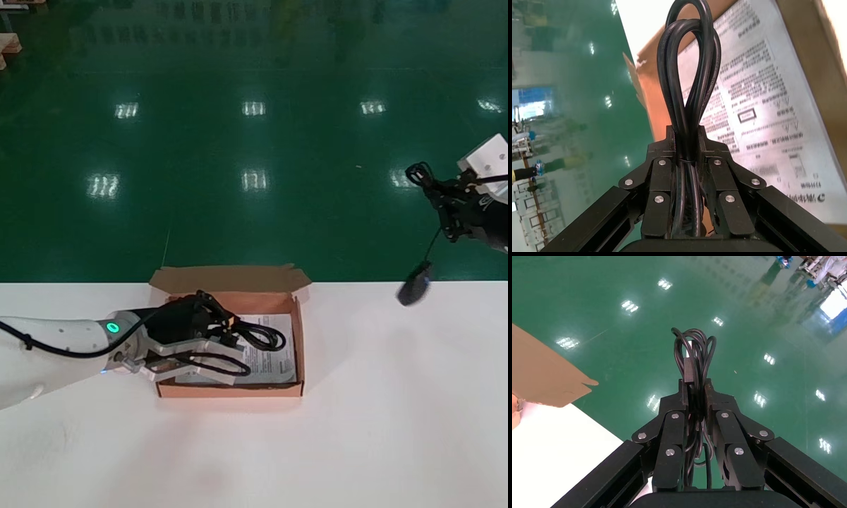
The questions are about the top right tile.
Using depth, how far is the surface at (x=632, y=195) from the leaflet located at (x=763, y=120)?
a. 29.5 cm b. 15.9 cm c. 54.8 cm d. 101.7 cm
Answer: b
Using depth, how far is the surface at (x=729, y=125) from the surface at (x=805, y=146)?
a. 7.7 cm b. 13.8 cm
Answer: a
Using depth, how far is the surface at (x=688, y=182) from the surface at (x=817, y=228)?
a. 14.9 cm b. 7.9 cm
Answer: b
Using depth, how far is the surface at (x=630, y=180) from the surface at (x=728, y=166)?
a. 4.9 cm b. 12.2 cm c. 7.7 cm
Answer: a
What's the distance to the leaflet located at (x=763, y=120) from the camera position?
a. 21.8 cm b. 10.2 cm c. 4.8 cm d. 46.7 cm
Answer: a
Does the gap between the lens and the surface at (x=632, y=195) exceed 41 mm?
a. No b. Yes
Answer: b
